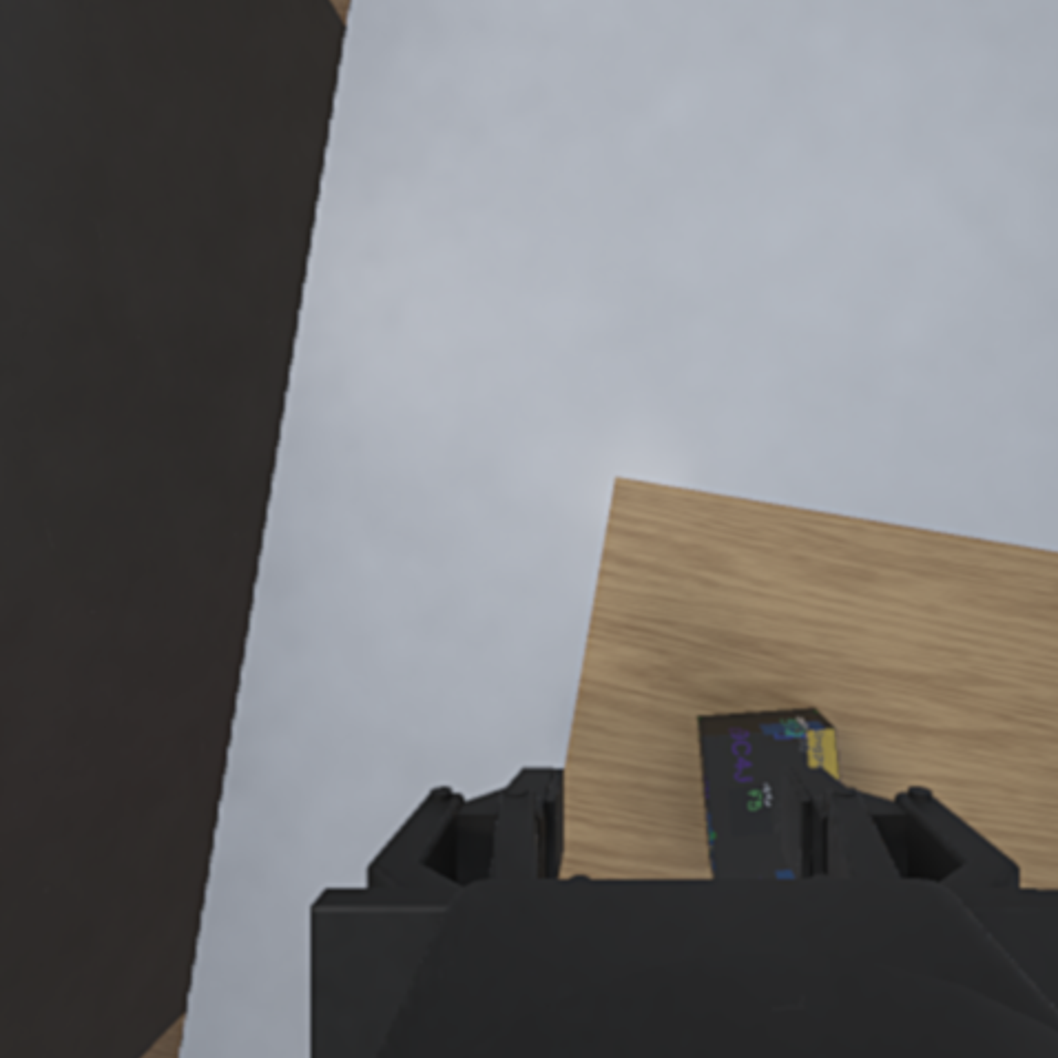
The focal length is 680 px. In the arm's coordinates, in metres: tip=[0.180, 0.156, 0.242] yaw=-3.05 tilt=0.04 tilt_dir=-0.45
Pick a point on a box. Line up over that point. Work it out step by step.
Box: pixel (753, 784)
Spot straight below the gripper: (658, 632)
Gap right in the image ≈ 0.054 m
Gap up in the image ≈ -0.080 m
Image right, in the arm's axes = (cos(yaw), sin(yaw)) = (cos(-3.05), sin(-3.05)) = (-0.996, -0.091)
Image up, in the arm's axes = (-sin(yaw), cos(yaw)) = (0.091, -0.996)
Move = gap right × image right + gap up × image up = 0.054 × (-0.996, -0.091) + (-0.080) × (0.091, -0.996) = (-0.061, 0.075) m
New position = tip + move = (0.180, 0.156) + (-0.061, 0.075) = (0.119, 0.231) m
Distance to move = √((-0.061)² + 0.075²) = 0.097 m
Lined up before the move (within 0.02 m)? 0.097 ≥ 0.02, so no
